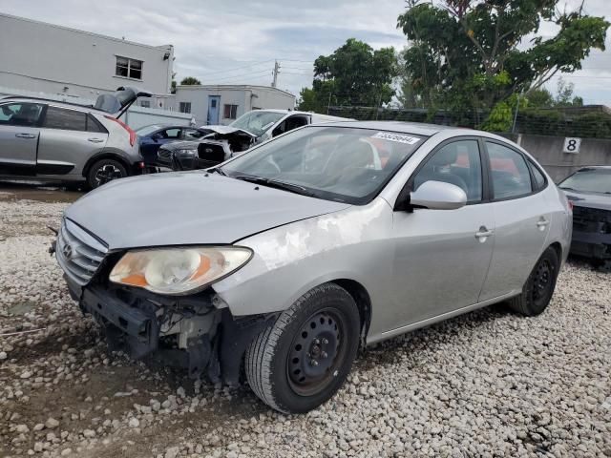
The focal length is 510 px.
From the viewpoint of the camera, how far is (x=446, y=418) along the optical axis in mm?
2832

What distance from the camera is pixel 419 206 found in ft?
9.72

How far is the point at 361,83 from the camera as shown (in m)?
25.6

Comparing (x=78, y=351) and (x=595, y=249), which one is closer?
(x=78, y=351)

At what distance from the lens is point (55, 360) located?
2951mm

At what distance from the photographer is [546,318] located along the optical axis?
185 inches

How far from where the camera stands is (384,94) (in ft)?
80.9

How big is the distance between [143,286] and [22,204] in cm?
650

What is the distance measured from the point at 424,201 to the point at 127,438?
195 cm

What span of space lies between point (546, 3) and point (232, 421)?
1620 cm

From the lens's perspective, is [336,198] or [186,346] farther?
[336,198]

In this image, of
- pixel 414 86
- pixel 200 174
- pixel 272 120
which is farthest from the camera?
pixel 414 86

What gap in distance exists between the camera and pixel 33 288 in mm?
3982

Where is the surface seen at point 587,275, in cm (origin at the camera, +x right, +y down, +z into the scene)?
(369, 61, 668)

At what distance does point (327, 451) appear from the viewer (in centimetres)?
244

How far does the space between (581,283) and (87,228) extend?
18.8ft

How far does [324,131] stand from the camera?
3.87 meters

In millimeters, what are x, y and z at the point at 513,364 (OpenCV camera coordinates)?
(1476, 960, 3635)

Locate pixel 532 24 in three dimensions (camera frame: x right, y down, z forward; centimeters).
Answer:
(675, -610, 1523)

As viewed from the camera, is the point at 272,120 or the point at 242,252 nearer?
the point at 242,252

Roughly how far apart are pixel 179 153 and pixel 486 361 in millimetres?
7139

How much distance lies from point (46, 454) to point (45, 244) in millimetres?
3642

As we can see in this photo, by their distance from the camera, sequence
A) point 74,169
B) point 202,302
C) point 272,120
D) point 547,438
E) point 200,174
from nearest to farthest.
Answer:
point 202,302, point 547,438, point 200,174, point 74,169, point 272,120
